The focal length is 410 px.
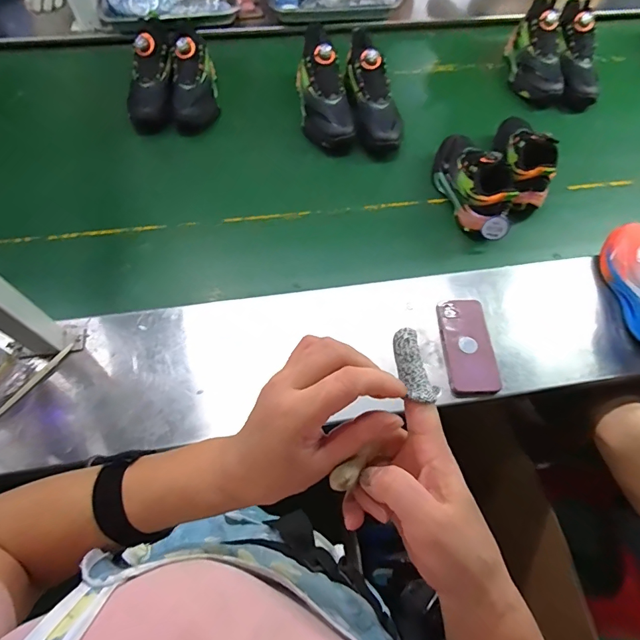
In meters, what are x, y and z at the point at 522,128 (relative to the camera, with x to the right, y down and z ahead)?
(0.416, -0.393, 0.840)

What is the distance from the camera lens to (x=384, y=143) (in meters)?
0.852

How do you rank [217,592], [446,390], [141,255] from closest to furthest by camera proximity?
[217,592] < [446,390] < [141,255]

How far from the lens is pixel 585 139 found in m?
0.935

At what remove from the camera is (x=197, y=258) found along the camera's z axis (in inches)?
31.65

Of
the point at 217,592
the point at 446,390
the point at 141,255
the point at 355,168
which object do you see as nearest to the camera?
the point at 217,592

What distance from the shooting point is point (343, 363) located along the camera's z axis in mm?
246

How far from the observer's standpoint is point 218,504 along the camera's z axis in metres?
0.265

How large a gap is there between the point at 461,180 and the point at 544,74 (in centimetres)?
43.1

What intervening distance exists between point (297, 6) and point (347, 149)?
473mm

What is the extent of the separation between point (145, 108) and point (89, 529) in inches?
34.20

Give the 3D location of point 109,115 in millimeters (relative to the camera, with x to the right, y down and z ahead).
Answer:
(-549, -533, 1066)

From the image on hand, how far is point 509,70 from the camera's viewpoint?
1028mm

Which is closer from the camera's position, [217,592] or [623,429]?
[217,592]

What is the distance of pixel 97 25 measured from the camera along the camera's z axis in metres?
1.007

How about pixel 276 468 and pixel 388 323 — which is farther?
pixel 388 323

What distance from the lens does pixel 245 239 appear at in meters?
0.815

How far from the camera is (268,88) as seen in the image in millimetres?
1080

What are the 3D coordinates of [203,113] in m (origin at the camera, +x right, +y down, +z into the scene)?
(-0.256, -0.454, 0.899)

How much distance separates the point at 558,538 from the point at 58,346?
0.923m

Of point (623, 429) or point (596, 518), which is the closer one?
point (623, 429)

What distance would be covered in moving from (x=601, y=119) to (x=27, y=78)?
1364 mm

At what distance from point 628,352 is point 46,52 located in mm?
1419
